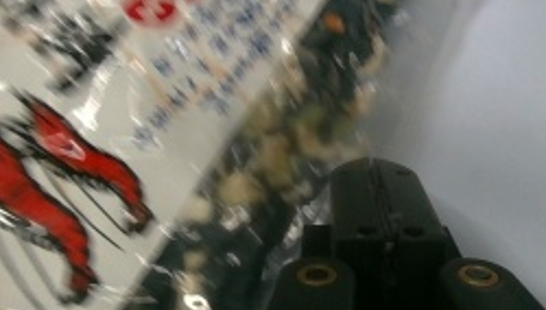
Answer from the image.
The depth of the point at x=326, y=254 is 8.2 cm.
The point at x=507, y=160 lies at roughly 12.3 cm from the camera.
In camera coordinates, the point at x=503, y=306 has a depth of 6.1 cm.
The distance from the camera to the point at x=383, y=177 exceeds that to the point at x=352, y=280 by 2.5 cm.
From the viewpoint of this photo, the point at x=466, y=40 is 14.1 cm away.
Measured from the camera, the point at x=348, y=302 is 6.4 cm away.
